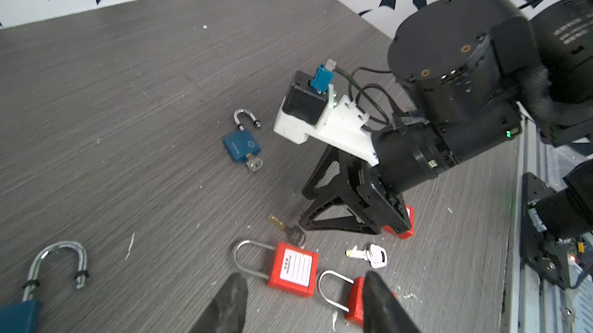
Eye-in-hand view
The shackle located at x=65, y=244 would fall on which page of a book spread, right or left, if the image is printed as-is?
left
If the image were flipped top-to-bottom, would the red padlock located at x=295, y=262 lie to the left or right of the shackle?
right
